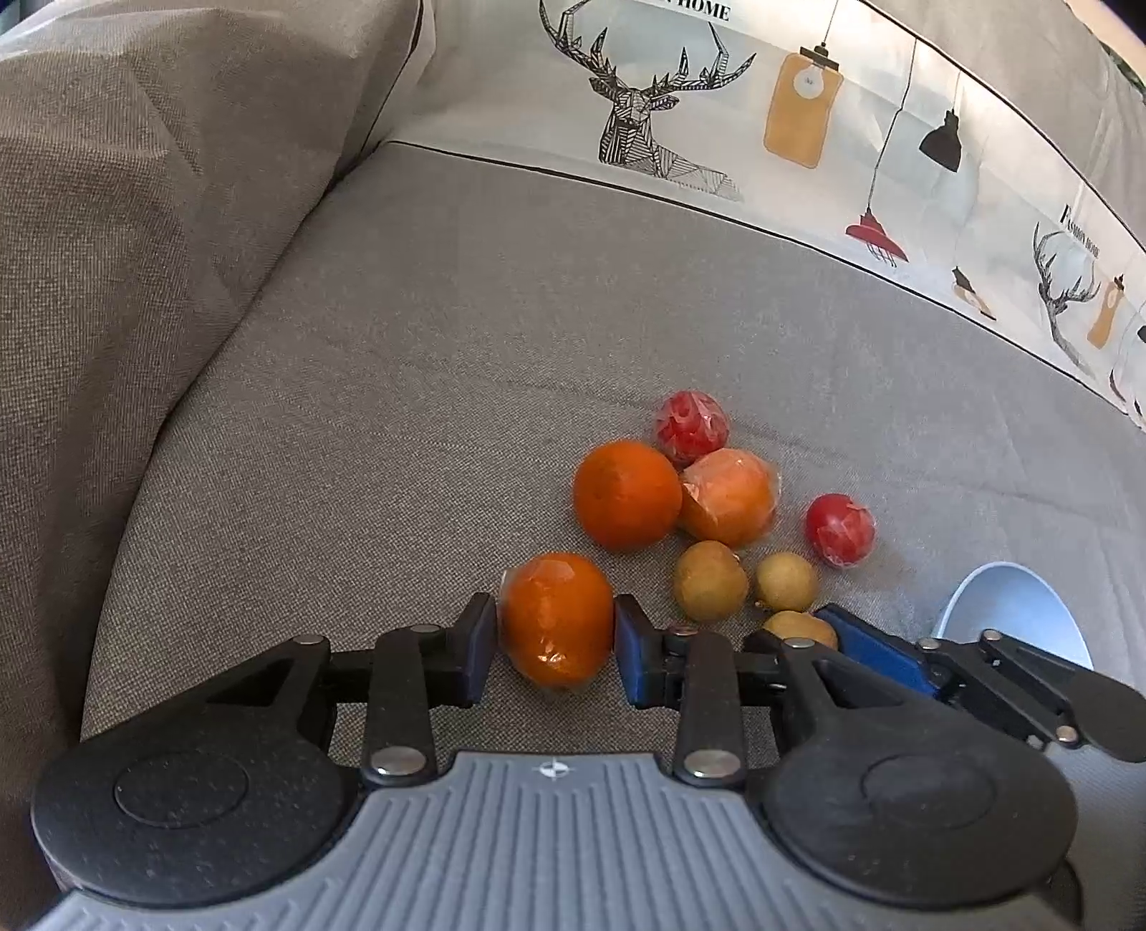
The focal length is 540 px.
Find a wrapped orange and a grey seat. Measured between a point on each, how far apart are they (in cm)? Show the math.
Wrapped orange: pixel (558, 619), depth ≈ 13.5 cm
Grey seat: pixel (430, 344), depth ≈ 22.7 cm
Gap in the image plane ≈ 11.2 cm
Depth gap = 22.7 - 13.5 = 9.2 cm
Straight-line distance = √(gap in the image plane² + depth gap²) = √(11.2² + 9.2²) = 14.5 cm
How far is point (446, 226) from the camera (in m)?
0.274
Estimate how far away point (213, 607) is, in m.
0.141
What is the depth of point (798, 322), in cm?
30.5
